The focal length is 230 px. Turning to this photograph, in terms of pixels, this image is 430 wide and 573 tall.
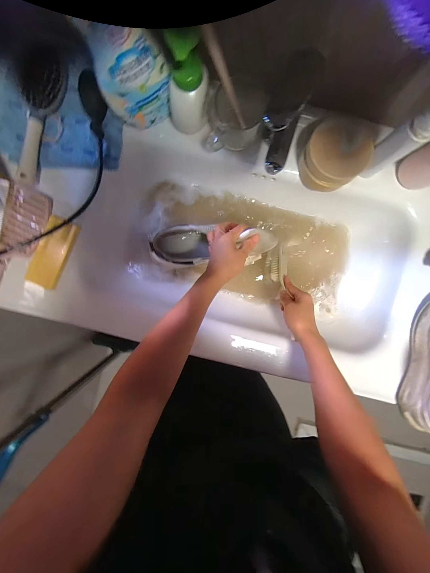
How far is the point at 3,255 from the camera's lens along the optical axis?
1.405ft

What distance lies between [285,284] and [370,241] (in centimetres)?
21.4

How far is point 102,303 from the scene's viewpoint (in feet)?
1.606

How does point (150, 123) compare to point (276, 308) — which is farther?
point (276, 308)

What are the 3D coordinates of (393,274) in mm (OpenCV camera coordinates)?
(371, -26, 469)

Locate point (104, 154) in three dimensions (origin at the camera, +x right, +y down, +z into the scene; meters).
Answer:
(-0.208, -0.247, 0.422)

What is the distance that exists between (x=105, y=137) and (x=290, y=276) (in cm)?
47.0

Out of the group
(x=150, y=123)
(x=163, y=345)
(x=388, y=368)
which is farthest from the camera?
(x=388, y=368)

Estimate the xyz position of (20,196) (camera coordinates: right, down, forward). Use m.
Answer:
(-0.362, -0.168, 0.419)

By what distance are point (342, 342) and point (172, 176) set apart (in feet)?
1.775

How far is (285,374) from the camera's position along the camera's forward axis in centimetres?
43.1

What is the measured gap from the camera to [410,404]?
0.424 metres

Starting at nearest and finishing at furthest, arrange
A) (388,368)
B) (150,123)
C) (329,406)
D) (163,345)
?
(163,345), (329,406), (150,123), (388,368)

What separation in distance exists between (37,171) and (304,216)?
54.5cm

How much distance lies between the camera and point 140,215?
0.511 m

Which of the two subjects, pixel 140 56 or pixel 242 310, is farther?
pixel 242 310

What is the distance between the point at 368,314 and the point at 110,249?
585 millimetres

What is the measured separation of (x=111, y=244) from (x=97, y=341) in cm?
85.0

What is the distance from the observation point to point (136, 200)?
1.630 ft

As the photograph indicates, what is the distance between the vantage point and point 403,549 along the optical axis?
0.679 feet

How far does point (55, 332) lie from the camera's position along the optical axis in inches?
36.96

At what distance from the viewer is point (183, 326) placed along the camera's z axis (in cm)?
31.6

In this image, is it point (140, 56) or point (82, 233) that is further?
point (82, 233)
